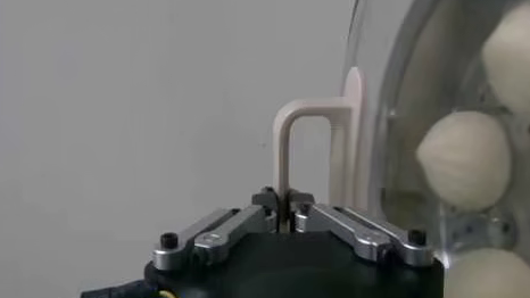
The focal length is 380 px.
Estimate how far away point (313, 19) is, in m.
0.535
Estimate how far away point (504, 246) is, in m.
0.263
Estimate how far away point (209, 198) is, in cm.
57.0
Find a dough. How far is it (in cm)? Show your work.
Position in the image: (464, 152)
Opposite edges: (447, 116), (488, 206)
Apparent span = √((488 - 447)² + (206 - 116)²) = 99 px
True span ≈ 7.1 cm
Depth = focal length × true span / apparent span = 380 × 7.1 / 99 = 27.3 cm
